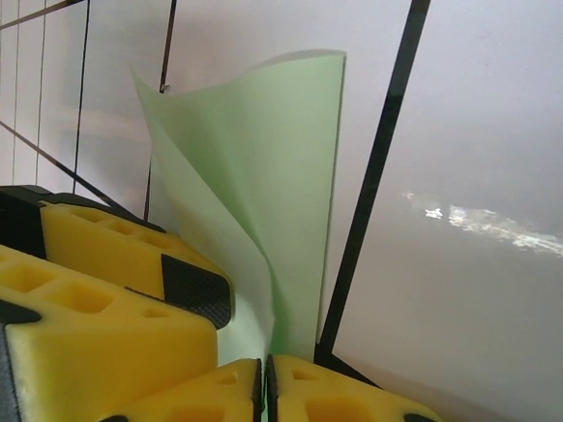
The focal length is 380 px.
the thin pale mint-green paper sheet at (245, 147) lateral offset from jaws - left by 0.6 cm
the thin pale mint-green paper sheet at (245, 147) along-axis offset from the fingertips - 4.2 cm
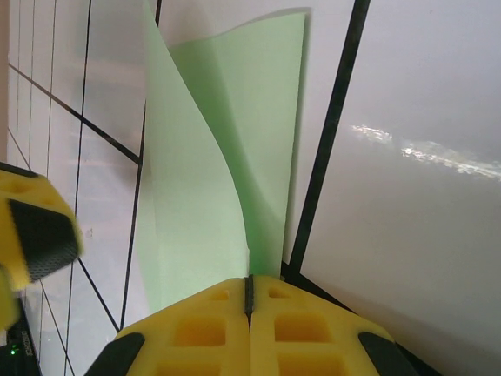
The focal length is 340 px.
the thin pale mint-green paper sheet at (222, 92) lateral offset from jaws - left by 0.9 cm
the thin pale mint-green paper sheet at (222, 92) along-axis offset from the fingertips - 4.4 cm
